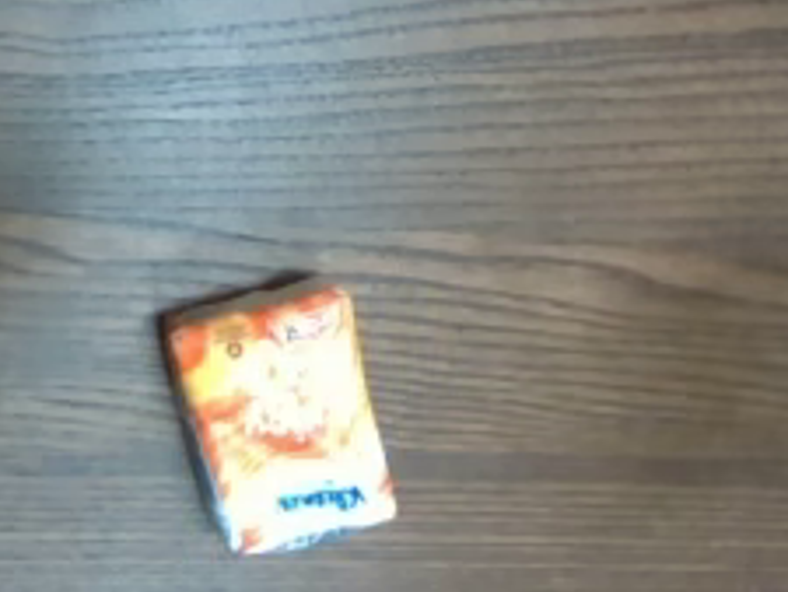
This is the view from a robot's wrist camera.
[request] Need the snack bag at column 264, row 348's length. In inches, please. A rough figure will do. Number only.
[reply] 3
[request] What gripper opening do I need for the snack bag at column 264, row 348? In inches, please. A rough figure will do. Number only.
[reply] 2
